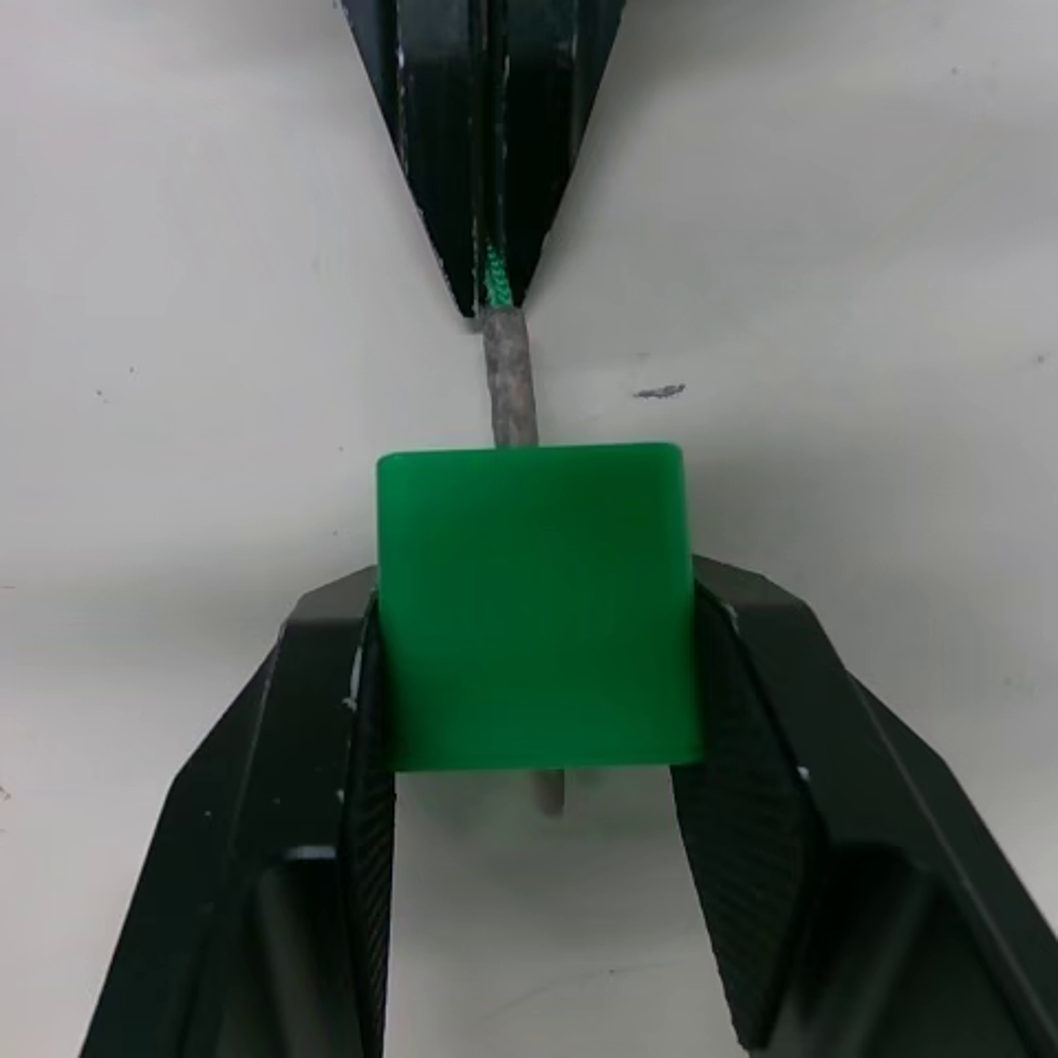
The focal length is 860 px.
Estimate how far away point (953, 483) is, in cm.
10.1
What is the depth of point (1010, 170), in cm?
10.6
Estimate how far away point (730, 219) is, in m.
0.11
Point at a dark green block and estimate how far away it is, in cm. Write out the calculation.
Position in the image: (534, 563)
Edge pixels: (530, 448), (543, 767)
Apparent size = sqrt((543 - 530)^2 + (767 - 448)^2) = 319 px
True size: about 2.9 cm
Depth = focal length * true size / apparent size = 860 * 2.9 / 319 = 7.8 cm
